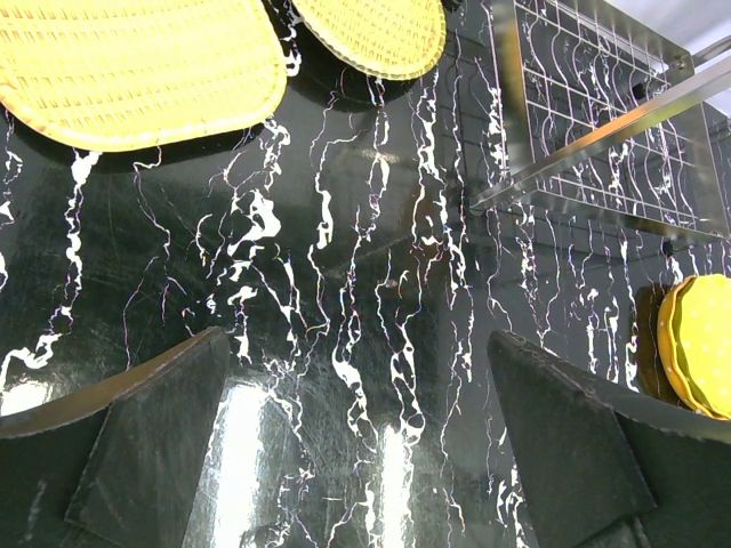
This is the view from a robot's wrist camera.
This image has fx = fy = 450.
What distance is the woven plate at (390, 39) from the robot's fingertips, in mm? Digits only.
372
